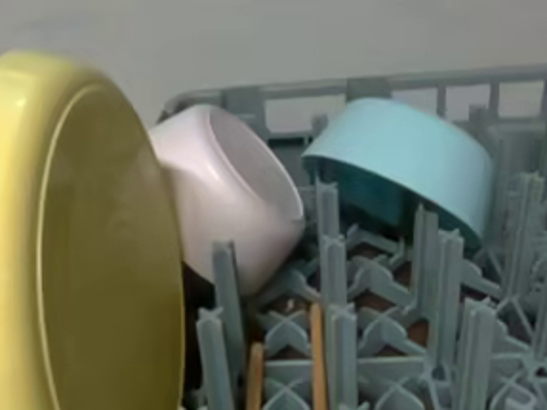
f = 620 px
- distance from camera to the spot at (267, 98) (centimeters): 47
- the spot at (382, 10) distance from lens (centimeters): 57
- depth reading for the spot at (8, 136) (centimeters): 17
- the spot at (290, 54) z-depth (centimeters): 58
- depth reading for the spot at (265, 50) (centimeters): 58
